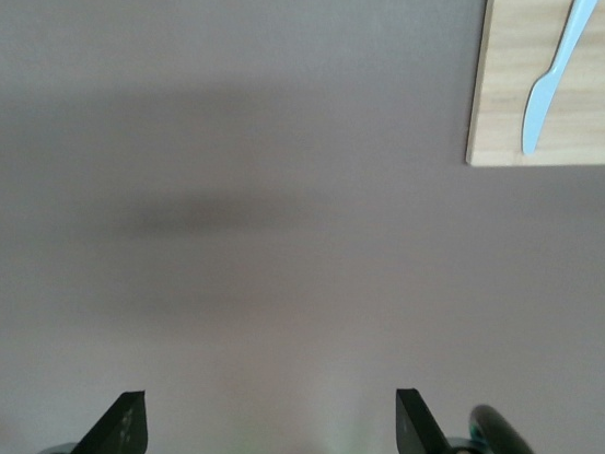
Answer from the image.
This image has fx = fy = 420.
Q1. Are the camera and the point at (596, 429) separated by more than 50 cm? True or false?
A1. True

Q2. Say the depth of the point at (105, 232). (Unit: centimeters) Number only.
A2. 47.6

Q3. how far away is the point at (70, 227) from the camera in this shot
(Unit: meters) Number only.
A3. 0.472

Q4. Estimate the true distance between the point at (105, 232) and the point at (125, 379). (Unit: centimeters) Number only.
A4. 21.3

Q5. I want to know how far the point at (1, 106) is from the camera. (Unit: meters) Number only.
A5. 0.423

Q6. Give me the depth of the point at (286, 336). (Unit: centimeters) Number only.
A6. 53.3

